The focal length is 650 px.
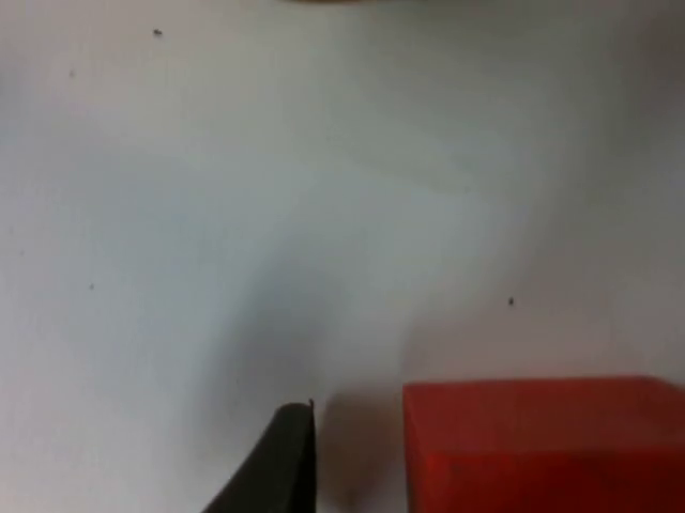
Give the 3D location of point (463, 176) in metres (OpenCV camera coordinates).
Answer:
(0.024, -0.019, 0.129)

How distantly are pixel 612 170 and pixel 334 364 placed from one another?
0.07 metres

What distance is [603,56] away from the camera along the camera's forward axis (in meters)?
0.13

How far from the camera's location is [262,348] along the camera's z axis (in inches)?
5.10

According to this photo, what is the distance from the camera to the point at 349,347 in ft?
0.42

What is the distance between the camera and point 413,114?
0.13 m

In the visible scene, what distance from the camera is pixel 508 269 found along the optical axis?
0.422 ft

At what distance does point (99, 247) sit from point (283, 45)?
0.05 metres

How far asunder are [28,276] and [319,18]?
0.08 meters

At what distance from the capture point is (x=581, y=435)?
0.290ft

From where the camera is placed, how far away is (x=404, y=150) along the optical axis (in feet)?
0.42

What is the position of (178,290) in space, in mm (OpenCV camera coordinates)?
(-32, 3, 130)

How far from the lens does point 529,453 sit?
8.2cm

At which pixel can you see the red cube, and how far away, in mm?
(546, 444), 86 mm

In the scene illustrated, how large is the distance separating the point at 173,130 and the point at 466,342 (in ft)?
0.23
